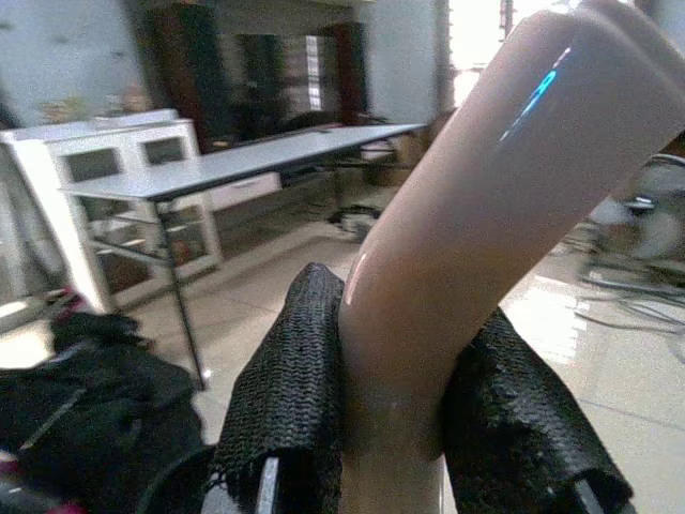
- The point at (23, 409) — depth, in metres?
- Its depth is about 0.887 metres.
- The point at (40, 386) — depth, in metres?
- Its depth is about 0.932 metres.
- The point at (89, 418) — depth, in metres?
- Its depth is about 0.888 metres.
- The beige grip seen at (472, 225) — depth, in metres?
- Its depth is about 0.059 metres.
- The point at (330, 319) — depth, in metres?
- Its depth is about 0.070 metres.
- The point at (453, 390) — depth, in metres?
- Its depth is about 0.068 metres.
